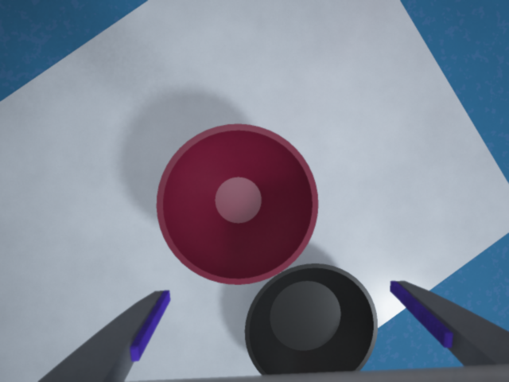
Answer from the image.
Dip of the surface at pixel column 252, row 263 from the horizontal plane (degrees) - 54°
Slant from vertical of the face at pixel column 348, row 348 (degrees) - 43°
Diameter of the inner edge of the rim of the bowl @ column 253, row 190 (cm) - 10.8 cm
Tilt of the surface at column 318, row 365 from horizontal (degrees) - 46°
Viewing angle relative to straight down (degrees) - 6°
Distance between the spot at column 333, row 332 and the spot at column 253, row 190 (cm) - 15.3 cm
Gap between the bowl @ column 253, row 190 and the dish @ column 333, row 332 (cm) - 1.7 cm
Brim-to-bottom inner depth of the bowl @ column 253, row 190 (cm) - 4.0 cm
